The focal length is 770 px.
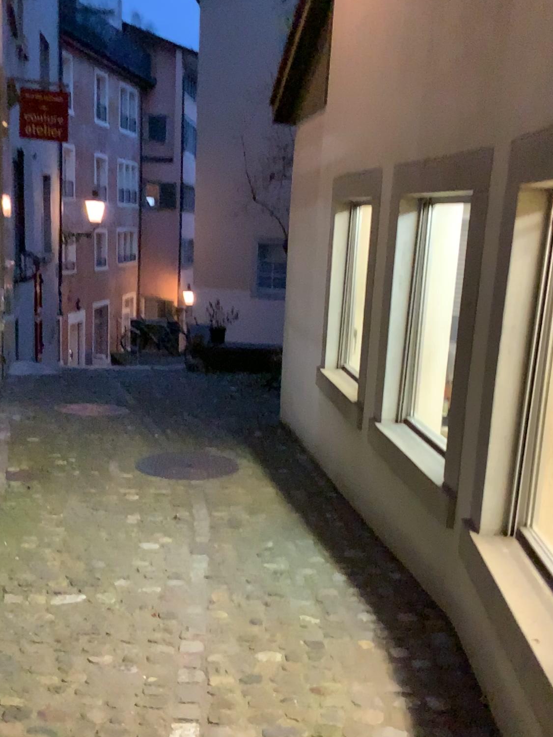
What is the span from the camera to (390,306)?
408 cm

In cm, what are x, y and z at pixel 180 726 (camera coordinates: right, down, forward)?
(-27, 103, 222)

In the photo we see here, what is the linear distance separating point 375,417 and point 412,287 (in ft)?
2.40

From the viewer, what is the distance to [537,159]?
2200 mm

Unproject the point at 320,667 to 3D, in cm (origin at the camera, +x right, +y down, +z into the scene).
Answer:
(15, 99, 256)

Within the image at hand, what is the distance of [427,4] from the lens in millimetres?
3388

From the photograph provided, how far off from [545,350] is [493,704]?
3.68ft

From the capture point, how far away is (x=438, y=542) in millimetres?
3095

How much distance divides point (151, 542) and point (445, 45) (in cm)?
257

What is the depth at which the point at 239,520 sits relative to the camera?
13.4ft

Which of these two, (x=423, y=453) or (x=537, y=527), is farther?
(x=423, y=453)

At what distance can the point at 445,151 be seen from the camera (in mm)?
3148

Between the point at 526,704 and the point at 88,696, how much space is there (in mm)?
1276

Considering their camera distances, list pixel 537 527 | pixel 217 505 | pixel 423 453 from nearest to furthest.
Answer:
pixel 537 527, pixel 423 453, pixel 217 505

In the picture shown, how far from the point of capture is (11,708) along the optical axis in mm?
2274

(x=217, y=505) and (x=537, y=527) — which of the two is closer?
(x=537, y=527)

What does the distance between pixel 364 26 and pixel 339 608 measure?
3.29 metres

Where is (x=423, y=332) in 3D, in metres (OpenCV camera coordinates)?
(0.72, -0.18, 3.75)

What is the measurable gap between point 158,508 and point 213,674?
176cm

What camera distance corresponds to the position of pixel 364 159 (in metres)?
4.42

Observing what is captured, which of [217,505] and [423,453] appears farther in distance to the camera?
[217,505]

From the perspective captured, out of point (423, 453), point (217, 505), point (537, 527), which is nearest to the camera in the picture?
point (537, 527)

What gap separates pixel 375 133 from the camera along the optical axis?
4.20m
